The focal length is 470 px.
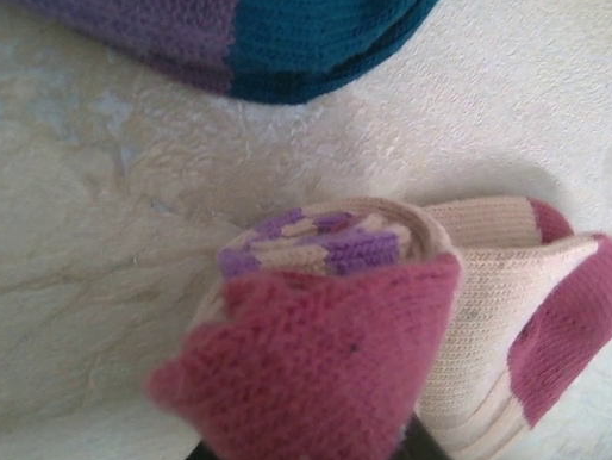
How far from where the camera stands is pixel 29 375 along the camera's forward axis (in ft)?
0.292

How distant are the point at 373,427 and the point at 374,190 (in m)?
0.063

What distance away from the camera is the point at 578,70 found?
0.137 metres

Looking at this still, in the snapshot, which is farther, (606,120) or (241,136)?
(606,120)

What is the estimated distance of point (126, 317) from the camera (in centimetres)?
9.5

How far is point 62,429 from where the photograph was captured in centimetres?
9.5

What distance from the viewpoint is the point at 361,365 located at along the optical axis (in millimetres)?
64

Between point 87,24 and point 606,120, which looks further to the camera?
point 606,120

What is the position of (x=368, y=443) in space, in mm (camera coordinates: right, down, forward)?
(9, 29, 63)

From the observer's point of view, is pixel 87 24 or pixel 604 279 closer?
pixel 87 24

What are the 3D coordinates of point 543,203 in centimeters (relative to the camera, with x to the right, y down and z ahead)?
(6.9, -0.8, 13.4)

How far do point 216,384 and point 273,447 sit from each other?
0.011 metres

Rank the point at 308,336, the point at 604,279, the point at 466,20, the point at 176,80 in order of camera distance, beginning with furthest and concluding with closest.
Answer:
the point at 604,279
the point at 466,20
the point at 176,80
the point at 308,336

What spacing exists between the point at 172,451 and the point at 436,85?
0.356 ft

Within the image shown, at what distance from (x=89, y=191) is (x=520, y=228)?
109 mm

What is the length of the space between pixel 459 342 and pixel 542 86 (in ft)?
0.253

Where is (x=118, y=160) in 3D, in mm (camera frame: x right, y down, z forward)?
(-35, -13, 85)

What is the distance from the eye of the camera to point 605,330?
146 millimetres

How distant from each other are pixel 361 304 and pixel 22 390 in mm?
70

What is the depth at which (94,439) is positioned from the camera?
9.9 centimetres

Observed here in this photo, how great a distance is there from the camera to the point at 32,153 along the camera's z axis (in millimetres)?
79

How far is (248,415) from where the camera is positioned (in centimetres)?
6.1

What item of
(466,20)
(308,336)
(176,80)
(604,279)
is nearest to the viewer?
(308,336)
